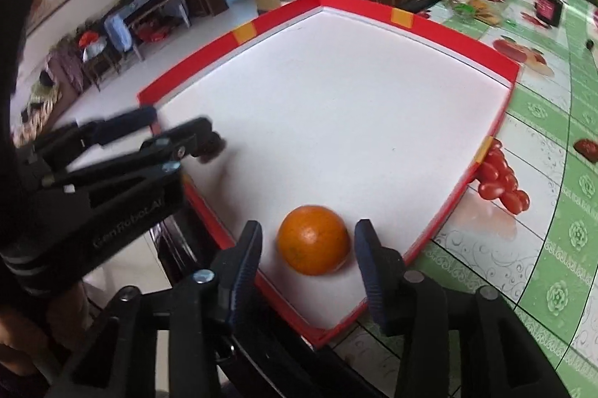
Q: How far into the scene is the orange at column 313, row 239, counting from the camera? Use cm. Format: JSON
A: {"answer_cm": 10.4}
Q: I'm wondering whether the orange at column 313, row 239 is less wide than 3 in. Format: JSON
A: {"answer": true}
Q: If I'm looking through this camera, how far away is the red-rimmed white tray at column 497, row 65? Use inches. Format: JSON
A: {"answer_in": 7.2}
